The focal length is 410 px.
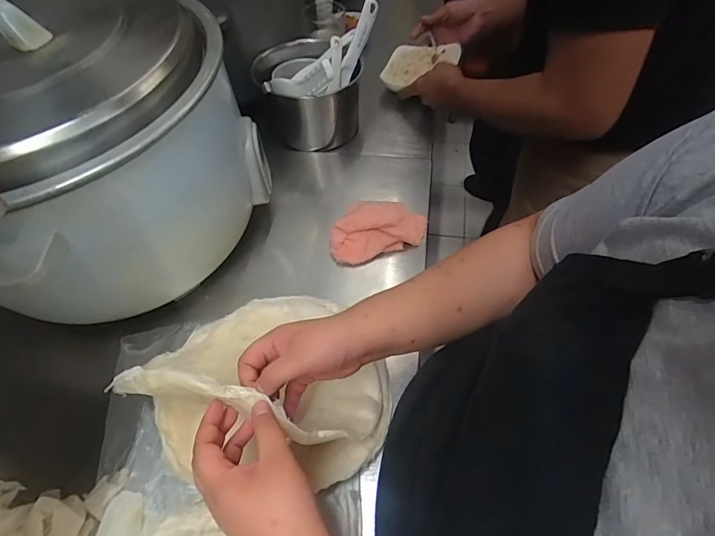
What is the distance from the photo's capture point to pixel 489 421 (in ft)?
0.85

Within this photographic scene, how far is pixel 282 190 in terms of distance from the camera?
0.71 meters

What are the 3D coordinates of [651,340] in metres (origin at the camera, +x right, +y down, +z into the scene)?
(0.141, 0.035, 0.195)

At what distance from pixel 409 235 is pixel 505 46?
0.66 metres

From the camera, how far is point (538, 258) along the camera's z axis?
38.2 centimetres

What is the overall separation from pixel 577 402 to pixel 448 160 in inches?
70.10

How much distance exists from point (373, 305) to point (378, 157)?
1.399 ft

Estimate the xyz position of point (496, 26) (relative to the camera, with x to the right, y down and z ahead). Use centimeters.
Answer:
(30.1, -52.1, 87.8)

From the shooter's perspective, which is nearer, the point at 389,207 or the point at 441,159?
the point at 389,207

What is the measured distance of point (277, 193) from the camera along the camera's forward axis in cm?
69.9

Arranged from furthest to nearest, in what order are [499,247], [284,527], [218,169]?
1. [218,169]
2. [499,247]
3. [284,527]

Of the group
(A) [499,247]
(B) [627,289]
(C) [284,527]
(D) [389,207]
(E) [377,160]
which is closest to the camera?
(B) [627,289]

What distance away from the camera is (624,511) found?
18.1 centimetres

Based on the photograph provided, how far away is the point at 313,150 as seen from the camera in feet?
2.50

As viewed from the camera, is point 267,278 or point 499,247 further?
point 267,278

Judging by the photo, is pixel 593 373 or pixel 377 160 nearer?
pixel 593 373

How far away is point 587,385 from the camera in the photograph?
0.718 ft

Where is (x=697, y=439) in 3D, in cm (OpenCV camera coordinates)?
(14.3, 7.2, 17.1)

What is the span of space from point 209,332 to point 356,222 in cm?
25.6

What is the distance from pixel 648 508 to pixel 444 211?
1.62m

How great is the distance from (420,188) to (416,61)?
0.970 feet

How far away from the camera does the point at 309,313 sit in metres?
0.54

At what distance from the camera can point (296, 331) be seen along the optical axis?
1.217ft
